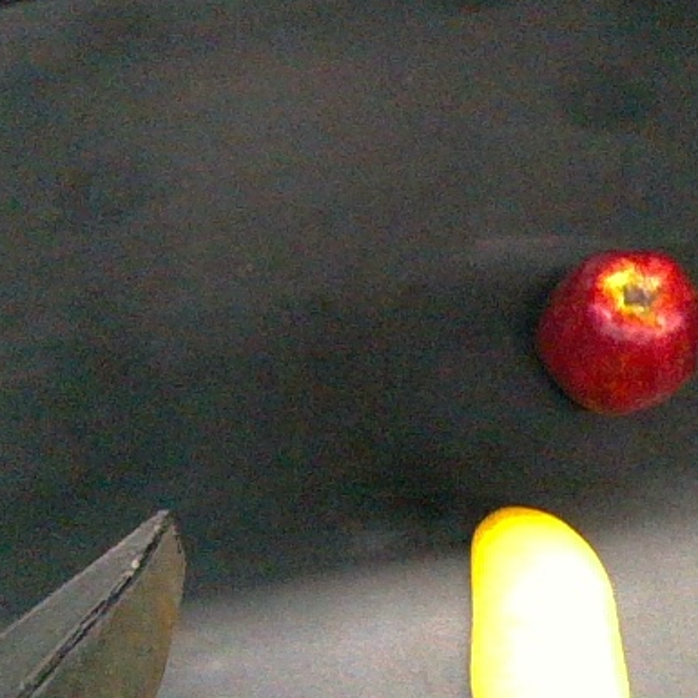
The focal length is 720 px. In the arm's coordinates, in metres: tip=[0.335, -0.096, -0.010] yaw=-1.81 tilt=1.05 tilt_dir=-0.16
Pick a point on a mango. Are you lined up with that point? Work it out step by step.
Mango: at (550, 651)
Going straight down, the gripper lands at: (487, 690)
Error right in the image ~ 0.025 m
Error up in the image ~ 0.013 m
Image right, in the arm's axes = (cos(yaw), sin(yaw)) = (cos(-1.81), sin(-1.81)) = (-0.237, -0.972)
Image up, in the arm's axes = (-sin(yaw), cos(yaw)) = (0.972, -0.237)
Move = error right * image right + error up * image up = 0.025 * (-0.237, -0.972) + 0.013 * (0.972, -0.237) = (0.007, -0.027) m
Goal = tip + move = (0.335, -0.096) + (0.007, -0.027) = (0.342, -0.123) m
Distance to move = sqrt(0.007**2 + (-0.027)**2) = 0.028 m
Lined up (within 0.02 m)? 0.028 >= 0.02, so no
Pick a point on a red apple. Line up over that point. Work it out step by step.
Red apple: at (622, 329)
Going straight down, the gripper lands at: (487, 690)
Error right in the image ~ 0.063 m
Error up in the image ~ 0.137 m
Image right, in the arm's axes = (cos(yaw), sin(yaw)) = (cos(-1.81), sin(-1.81)) = (-0.237, -0.972)
Image up, in the arm's axes = (-sin(yaw), cos(yaw)) = (0.972, -0.237)
Move = error right * image right + error up * image up = 0.063 * (-0.237, -0.972) + 0.137 * (0.972, -0.237) = (0.118, -0.094) m
Goal = tip + move = (0.335, -0.096) + (0.118, -0.094) = (0.453, -0.190) m
Distance to move = sqrt(0.118**2 + (-0.094)**2) = 0.151 m
Lined up before the move (within 0.02 m)? 0.151 >= 0.02, so no
